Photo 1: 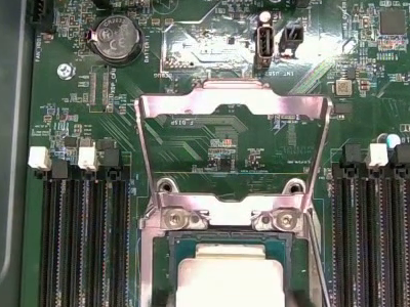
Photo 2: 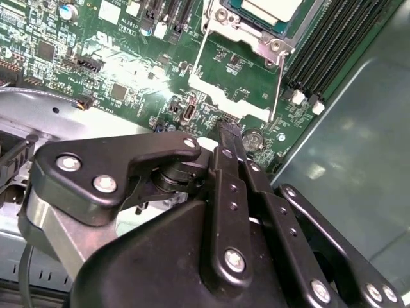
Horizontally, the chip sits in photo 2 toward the left.
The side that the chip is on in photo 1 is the right.
